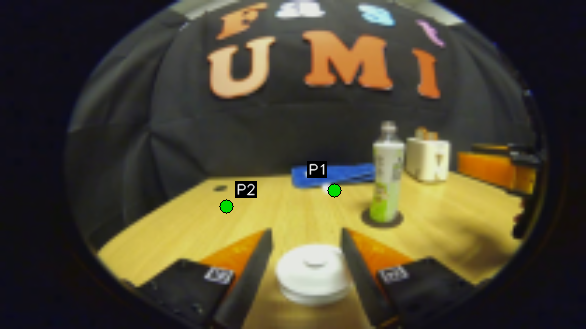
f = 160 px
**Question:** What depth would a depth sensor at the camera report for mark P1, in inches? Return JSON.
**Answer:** {"answer_in": 20.0}

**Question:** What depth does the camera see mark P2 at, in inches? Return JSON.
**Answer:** {"answer_in": 17.0}

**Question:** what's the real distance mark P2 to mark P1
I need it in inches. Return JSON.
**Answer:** {"answer_in": 13.6}

